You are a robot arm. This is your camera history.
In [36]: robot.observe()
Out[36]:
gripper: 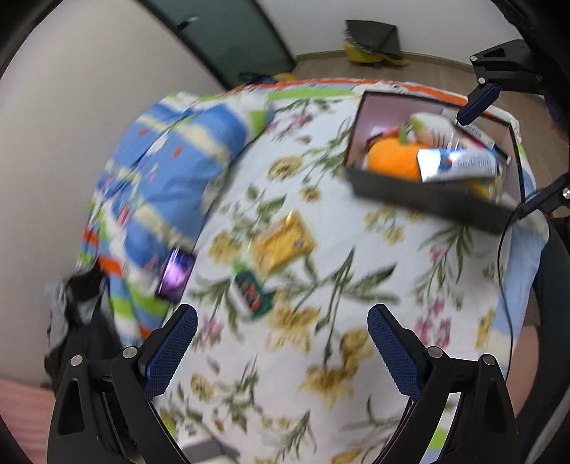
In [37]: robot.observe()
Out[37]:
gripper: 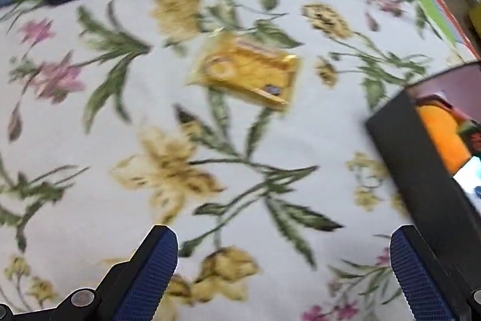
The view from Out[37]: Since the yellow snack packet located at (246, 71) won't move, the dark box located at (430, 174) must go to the left in the image to meet it.
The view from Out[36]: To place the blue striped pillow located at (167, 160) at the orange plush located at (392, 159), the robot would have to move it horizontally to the right in the image.
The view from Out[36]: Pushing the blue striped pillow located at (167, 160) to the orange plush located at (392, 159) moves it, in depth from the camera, closer
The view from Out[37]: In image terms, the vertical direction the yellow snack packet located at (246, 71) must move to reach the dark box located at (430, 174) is down.
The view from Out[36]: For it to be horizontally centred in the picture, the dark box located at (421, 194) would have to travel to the left.
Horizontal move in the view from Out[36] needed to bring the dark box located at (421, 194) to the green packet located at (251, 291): left.
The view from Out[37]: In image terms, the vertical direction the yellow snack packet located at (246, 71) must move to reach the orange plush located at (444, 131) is down.
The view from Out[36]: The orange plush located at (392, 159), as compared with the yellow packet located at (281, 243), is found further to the right in the image.
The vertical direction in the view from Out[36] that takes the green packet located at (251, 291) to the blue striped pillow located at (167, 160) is up.
